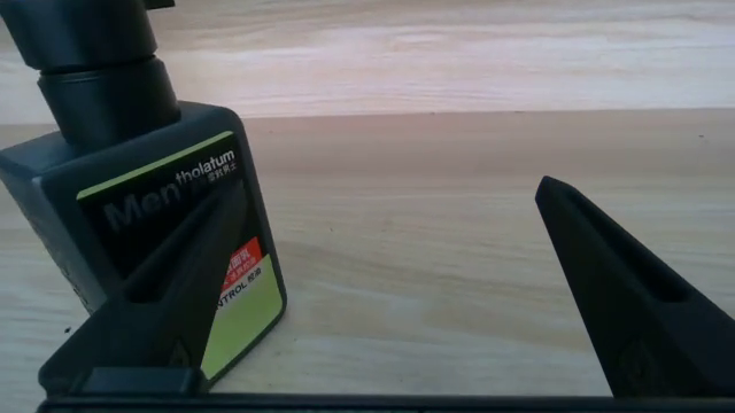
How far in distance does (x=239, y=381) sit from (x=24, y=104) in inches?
20.88

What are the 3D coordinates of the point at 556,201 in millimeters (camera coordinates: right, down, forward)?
(55, -2, 107)

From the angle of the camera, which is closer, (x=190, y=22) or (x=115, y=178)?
(x=115, y=178)

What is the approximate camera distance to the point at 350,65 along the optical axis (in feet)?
1.257

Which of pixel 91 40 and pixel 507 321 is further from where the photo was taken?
pixel 507 321

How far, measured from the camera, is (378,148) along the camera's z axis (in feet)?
1.097

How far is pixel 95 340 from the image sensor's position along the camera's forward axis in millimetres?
66

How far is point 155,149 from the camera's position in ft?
0.350

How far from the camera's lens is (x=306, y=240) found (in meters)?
0.235

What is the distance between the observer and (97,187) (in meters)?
0.096

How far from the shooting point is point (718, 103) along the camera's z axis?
0.344 meters

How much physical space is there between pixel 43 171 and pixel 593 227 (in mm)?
136

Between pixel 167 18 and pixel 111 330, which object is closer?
pixel 111 330

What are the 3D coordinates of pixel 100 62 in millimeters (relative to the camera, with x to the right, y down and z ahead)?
(-70, -39, 97)

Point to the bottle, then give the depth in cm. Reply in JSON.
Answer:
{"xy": [151, 218], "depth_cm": 10.9}

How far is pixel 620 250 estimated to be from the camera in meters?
0.087

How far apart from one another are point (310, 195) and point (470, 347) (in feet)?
0.533

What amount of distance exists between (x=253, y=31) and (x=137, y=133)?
0.323m
